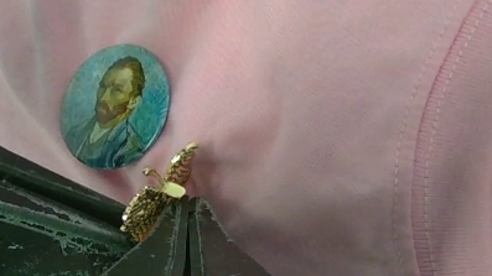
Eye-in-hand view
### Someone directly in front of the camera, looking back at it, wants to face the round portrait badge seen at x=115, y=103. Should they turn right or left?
right

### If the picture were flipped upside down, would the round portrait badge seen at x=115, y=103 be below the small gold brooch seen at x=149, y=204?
yes

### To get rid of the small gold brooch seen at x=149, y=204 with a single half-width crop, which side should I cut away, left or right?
left

